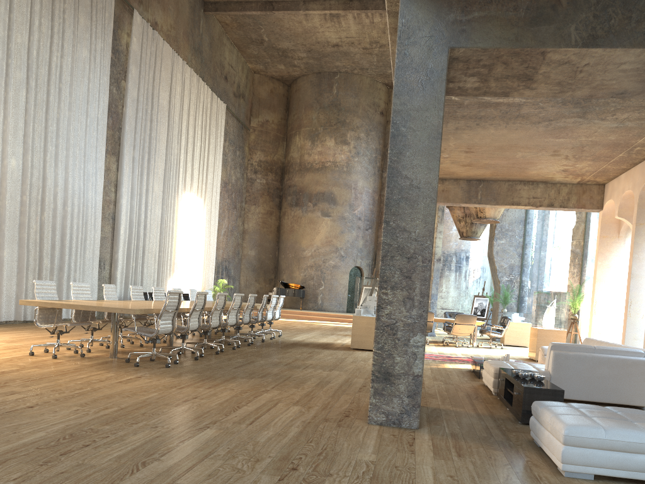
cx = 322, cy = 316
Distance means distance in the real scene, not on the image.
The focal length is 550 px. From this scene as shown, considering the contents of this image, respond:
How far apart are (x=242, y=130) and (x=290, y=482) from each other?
24736mm

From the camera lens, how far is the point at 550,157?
9923 millimetres

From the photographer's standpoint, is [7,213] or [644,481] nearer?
[644,481]

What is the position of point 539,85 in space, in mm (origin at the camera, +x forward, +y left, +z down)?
(5318, -2085, -2223)

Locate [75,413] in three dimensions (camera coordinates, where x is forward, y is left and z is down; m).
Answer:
(4.50, 2.00, 0.78)

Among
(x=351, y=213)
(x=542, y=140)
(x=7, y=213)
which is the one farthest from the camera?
(x=351, y=213)

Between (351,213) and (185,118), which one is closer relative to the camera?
(185,118)

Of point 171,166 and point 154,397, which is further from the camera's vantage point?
point 171,166

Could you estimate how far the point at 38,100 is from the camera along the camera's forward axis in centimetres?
1193

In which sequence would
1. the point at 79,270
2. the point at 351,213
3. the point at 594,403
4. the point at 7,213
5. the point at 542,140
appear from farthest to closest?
1. the point at 351,213
2. the point at 79,270
3. the point at 7,213
4. the point at 542,140
5. the point at 594,403

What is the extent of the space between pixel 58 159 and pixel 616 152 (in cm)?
1156

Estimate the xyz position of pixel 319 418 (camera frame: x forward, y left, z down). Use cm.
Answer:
(493, 3, 91)

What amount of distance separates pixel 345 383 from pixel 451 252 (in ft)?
63.9

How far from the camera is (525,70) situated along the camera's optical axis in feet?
16.5

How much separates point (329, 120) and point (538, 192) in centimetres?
1616

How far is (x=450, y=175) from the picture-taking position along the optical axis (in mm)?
11840

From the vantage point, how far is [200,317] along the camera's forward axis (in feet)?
28.2

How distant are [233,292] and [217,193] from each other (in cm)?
528

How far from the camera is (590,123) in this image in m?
7.97

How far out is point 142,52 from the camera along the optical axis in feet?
52.6

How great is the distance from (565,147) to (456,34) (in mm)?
5421

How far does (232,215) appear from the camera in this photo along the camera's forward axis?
82.9 feet

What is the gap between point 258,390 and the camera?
612cm
